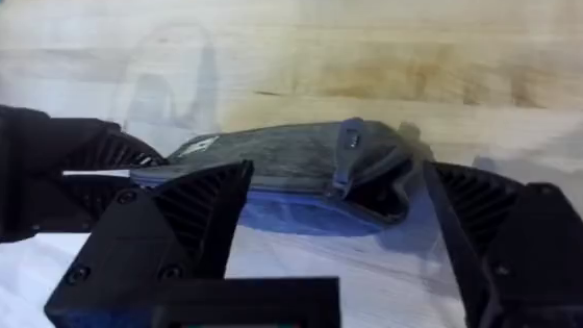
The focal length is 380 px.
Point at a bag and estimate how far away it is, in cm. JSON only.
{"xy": [335, 167], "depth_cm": 23.7}
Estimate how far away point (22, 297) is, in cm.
54.9
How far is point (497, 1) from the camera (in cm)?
27.5
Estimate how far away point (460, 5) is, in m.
0.29
